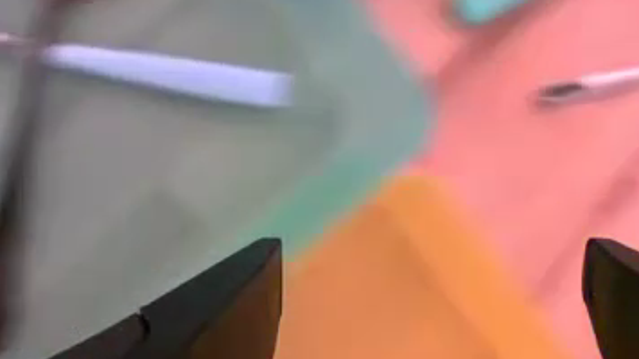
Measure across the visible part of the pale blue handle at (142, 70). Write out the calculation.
Real size ~ 9.6 cm
Endpoints: (41, 55), (290, 92)
Size in pixels = sqrt((290 - 41)**2 + (92 - 55)**2) = 252 px
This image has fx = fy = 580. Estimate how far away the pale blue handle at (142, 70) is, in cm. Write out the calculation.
Distance from the camera = focal length * real size / size in pixels = 580 * 9.6 / 252 = 22.1 cm
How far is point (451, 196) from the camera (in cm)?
27.7
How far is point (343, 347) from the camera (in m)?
0.26
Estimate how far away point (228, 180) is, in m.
0.24
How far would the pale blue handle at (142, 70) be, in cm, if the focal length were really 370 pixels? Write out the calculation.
Distance from the camera = focal length * real size / size in pixels = 370 * 9.6 / 252 = 14.1 cm
